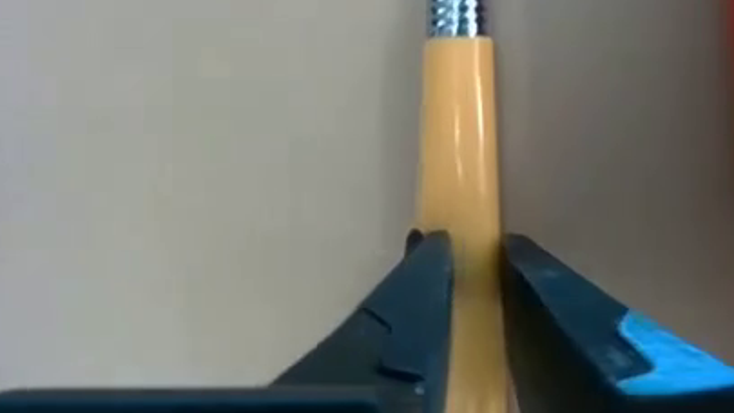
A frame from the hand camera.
Question: What distance is the point at <223, 348> from the camera at?
(A) 0.118 m (B) 0.194 m
Answer: (A)

Question: Check whether the distance from the camera to the point at <361, 328> exceeds 0.1 m.
(A) Yes (B) No
Answer: (B)

Question: Work out how far the point at <64, 6> is from the camera's viewpoint.
(A) 0.120 m (B) 0.224 m
Answer: (A)

